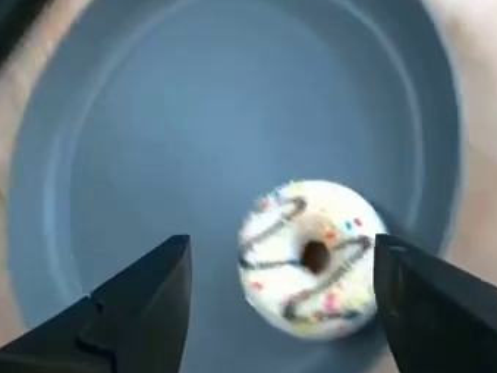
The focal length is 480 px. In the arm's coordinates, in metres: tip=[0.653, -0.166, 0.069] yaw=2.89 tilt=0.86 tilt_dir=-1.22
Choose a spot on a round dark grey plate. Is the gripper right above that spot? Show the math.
Round dark grey plate: pixel (204, 97)
Going straight down, the gripper lands at: (348, 270)
Error right in the picture ≈ -0.060 m
Error up in the picture ≈ 0.074 m
Picture right, in the arm's axes = (cos(yaw), sin(yaw)) = (cos(2.89), sin(2.89)) = (-0.969, 0.249)
Picture up, in the arm's axes = (-sin(yaw), cos(yaw)) = (-0.249, -0.969)
Move = error right × picture right + error up × picture up = -0.060 × (-0.969, 0.249) + 0.074 × (-0.249, -0.969) = (0.040, -0.087) m
Goal = tip + move = (0.653, -0.166) + (0.040, -0.087) = (0.693, -0.253) m
Length of the move = √(0.040² + (-0.087)²) = 0.096 m
Lined up (within 0.02 m)? 0.096 ≥ 0.02, so no
